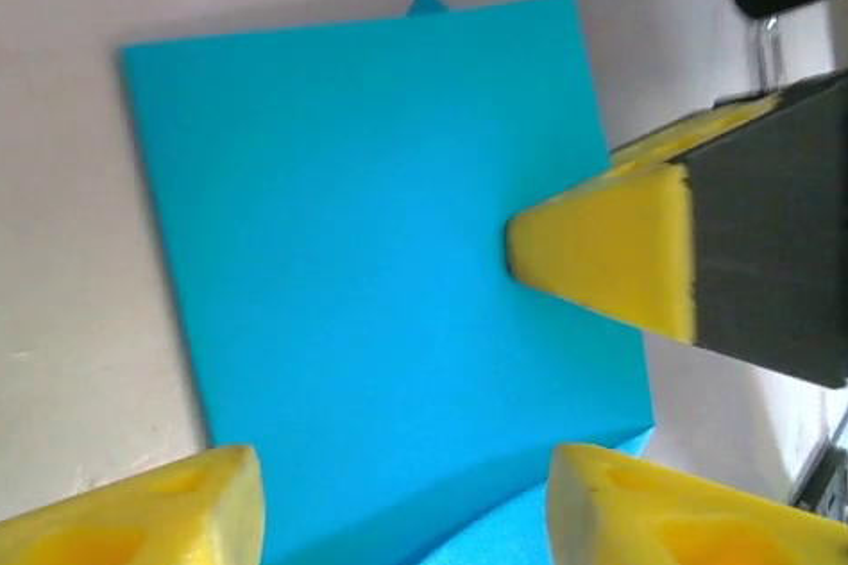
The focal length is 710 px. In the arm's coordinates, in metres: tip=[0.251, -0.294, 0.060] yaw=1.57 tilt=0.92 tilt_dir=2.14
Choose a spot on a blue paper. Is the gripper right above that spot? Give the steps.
Blue paper: at (342, 170)
Spot straight below the gripper: (215, 417)
Error right in the image ≈ 0.024 m
Error up in the image ≈ 0.044 m
Image right, in the arm's axes = (cos(yaw), sin(yaw)) = (cos(1.57), sin(1.57)) = (0.001, 1.000)
Image up, in the arm's axes = (-sin(yaw), cos(yaw)) = (-1.000, 0.001)
Move = error right × image right + error up × image up = 0.024 × (0.001, 1.000) + 0.044 × (-1.000, 0.001) = (-0.044, 0.024) m
Target = tip + move = (0.251, -0.294) + (-0.044, 0.024) = (0.207, -0.270) m
Distance to move = √((-0.044)² + 0.024²) = 0.050 m
Lined up (within 0.02 m)? 0.050 ≥ 0.02, so no
